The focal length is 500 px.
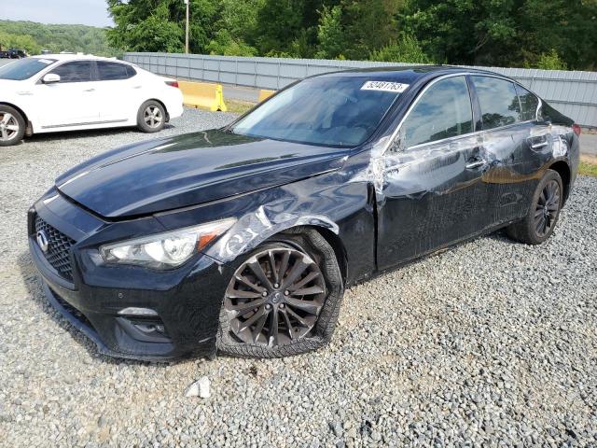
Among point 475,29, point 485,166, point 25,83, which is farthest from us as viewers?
point 475,29

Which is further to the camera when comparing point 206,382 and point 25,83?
point 25,83

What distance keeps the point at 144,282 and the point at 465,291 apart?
241 centimetres

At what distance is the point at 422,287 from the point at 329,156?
1.40 m

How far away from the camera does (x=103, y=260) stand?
7.72 ft

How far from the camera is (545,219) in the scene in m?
4.64

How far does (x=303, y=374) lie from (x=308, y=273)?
21.7 inches

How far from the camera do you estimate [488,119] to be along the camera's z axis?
3859 millimetres

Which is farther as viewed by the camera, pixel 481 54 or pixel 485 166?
pixel 481 54

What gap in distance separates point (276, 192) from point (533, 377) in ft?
5.64

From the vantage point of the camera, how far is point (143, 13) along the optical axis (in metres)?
50.4

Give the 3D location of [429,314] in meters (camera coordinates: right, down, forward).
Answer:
(0.89, 0.61, 3.37)

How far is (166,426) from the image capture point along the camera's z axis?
2.29 meters

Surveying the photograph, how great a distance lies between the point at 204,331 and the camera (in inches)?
97.0

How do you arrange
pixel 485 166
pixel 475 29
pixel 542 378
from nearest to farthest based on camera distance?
pixel 542 378 < pixel 485 166 < pixel 475 29

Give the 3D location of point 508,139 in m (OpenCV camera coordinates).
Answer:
(1.67, -0.67, 3.95)

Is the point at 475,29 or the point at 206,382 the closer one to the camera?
the point at 206,382

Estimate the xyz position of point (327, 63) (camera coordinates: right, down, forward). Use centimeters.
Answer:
(137, -748, 2309)

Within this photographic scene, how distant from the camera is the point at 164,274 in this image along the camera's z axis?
7.63 feet

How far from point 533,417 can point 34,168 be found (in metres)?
7.17

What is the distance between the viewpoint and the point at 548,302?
11.7 ft

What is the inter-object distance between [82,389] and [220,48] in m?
53.2

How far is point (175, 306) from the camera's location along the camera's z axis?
2.35 m
